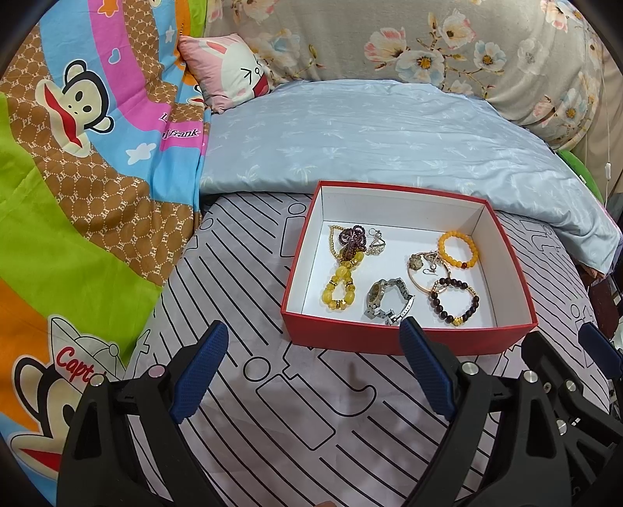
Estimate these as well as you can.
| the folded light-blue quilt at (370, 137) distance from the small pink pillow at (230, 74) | 22.8 inches |
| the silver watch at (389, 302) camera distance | 9.3 inches |
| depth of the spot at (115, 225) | 10.8 inches |
